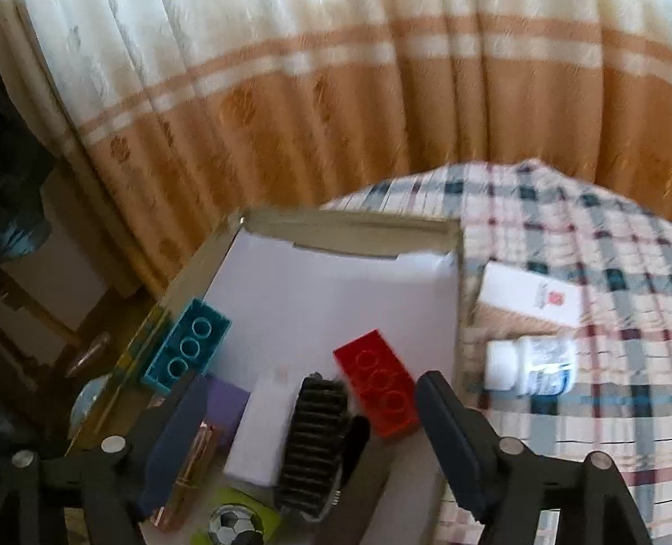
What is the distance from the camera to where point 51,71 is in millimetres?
539

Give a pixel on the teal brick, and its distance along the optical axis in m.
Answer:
[186,343], 0.198 m

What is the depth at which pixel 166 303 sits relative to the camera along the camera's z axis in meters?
0.224

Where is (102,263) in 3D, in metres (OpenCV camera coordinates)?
(-0.900, -0.042, 1.109)

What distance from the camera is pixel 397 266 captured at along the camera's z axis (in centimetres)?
27.1

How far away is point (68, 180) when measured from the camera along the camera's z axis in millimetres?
847

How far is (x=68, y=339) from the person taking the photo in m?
0.709

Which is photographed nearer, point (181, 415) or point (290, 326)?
point (181, 415)

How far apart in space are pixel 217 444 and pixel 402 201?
0.898 ft

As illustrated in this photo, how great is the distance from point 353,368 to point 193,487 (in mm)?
119

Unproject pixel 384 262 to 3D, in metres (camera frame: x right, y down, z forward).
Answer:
(0.039, -0.008, 0.276)

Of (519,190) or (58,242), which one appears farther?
(58,242)

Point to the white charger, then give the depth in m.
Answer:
(265, 427), 0.151 m

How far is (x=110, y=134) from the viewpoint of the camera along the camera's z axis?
2.282ft

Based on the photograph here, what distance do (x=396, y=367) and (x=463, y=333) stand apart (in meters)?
0.042

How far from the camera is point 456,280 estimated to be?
0.242m

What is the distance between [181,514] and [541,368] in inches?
8.56

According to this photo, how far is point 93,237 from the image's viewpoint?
40.25 inches

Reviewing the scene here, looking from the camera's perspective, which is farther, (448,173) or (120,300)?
(120,300)
